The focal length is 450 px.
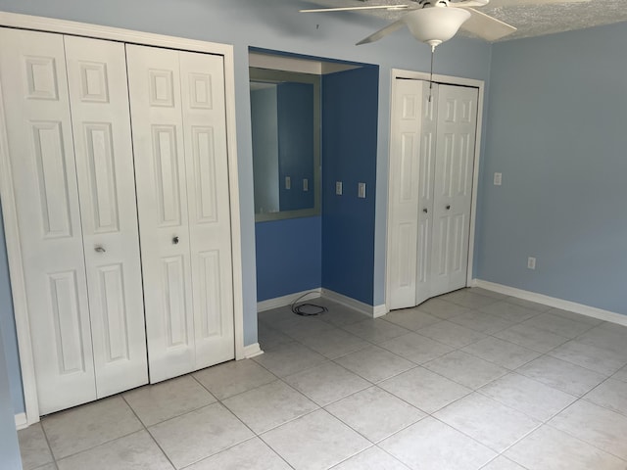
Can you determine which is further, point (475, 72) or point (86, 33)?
point (475, 72)

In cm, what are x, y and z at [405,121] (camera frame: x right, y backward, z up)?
(76, -377, 94)

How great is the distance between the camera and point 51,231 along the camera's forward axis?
2.35m

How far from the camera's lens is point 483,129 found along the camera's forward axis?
175 inches

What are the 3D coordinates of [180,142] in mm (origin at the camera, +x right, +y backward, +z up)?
(-785, -2688, 547)

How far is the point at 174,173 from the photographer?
2.70 meters

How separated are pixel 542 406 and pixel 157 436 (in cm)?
212

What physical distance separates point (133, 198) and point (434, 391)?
210cm

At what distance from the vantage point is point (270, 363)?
3094mm

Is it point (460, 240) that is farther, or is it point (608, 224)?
point (460, 240)

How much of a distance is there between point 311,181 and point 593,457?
2.95 m

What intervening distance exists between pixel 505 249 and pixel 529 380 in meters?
1.85

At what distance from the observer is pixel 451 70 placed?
4020 mm

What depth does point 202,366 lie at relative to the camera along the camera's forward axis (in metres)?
3.00

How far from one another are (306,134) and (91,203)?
2.20 metres

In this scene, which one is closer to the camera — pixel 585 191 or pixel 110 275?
pixel 110 275

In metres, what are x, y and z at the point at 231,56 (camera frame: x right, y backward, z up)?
(-0.50, -2.79, 1.10)

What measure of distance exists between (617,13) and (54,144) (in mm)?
3791

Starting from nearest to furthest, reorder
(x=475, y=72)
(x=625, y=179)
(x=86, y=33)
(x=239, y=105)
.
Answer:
(x=86, y=33), (x=239, y=105), (x=625, y=179), (x=475, y=72)

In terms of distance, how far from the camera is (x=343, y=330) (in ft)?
12.0

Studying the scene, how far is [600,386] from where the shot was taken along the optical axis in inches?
110

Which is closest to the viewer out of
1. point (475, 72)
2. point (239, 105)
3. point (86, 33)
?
point (86, 33)

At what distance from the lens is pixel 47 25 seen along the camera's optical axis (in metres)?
2.19
